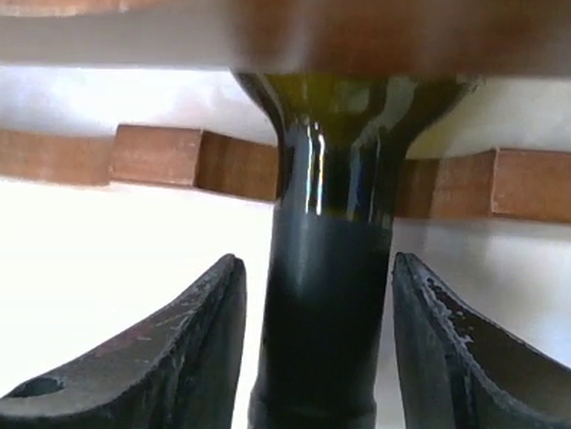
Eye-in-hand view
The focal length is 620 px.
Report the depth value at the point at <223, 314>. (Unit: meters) 0.112 meters
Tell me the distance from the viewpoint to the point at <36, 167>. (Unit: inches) 7.6 inches
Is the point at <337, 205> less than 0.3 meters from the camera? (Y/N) Y
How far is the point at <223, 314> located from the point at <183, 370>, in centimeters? 2.8 centimeters
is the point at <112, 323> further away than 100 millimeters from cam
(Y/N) Y
